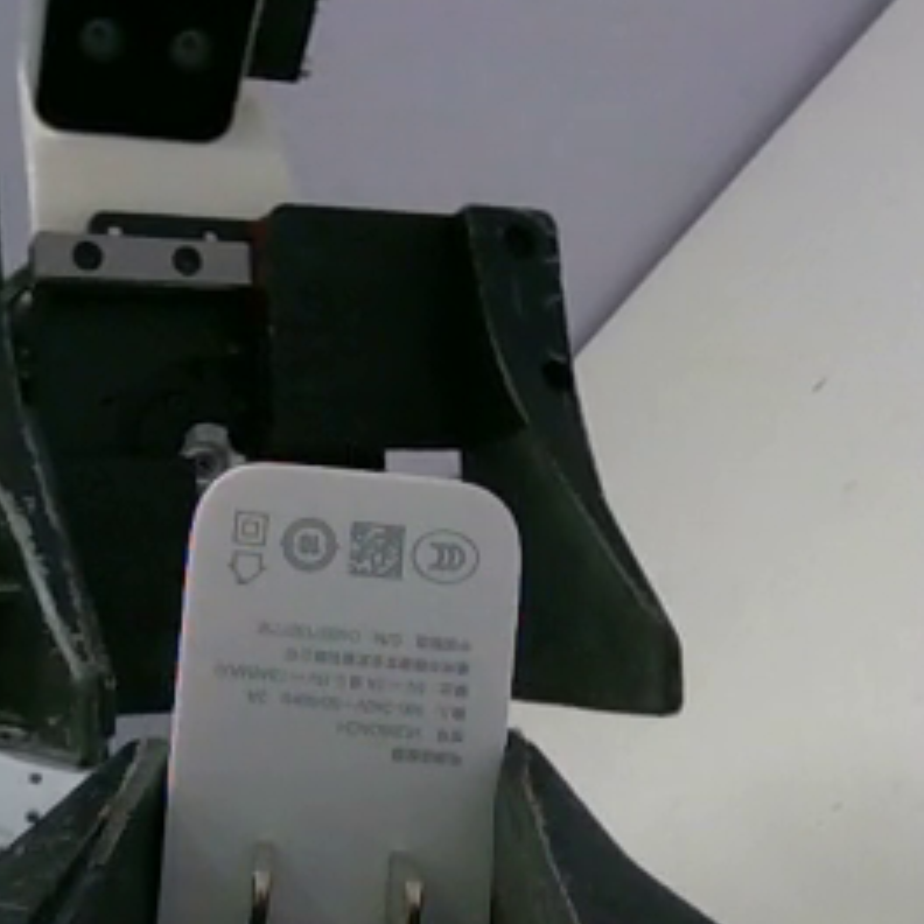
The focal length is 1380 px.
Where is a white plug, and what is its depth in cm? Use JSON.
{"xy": [355, 596], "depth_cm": 12.9}
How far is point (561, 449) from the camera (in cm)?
25.2
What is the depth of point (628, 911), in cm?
9.6
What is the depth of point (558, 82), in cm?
81.6
